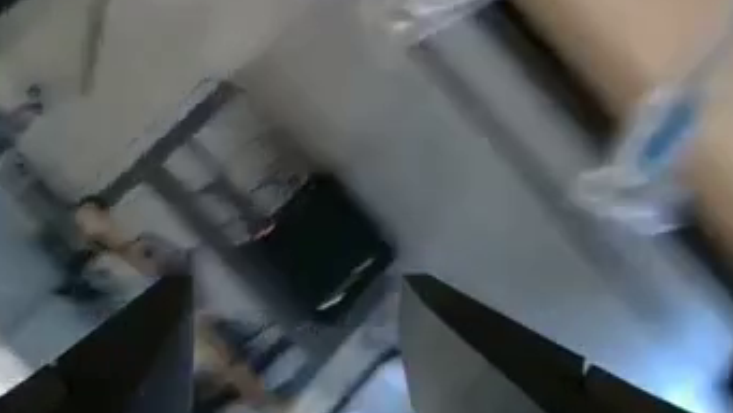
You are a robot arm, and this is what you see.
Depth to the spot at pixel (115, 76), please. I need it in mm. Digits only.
3528

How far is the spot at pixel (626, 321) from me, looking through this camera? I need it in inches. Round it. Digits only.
87

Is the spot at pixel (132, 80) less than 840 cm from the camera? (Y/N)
Y.

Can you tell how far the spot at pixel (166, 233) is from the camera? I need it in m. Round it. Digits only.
3.13

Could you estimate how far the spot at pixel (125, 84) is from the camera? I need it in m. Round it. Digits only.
3.53

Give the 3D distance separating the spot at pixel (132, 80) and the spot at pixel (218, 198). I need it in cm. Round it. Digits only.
94

